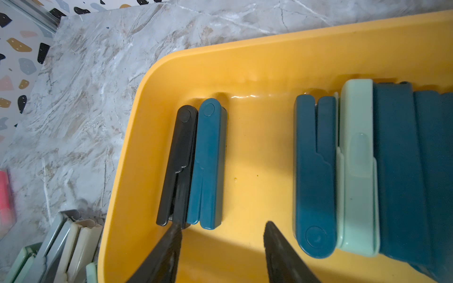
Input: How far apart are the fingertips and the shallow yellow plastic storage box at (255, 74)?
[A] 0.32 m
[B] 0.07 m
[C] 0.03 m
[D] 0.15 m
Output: D
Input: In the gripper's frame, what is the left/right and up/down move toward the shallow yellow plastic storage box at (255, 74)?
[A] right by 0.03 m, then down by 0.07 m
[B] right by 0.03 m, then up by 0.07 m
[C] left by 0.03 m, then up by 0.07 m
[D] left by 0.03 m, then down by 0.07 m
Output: B
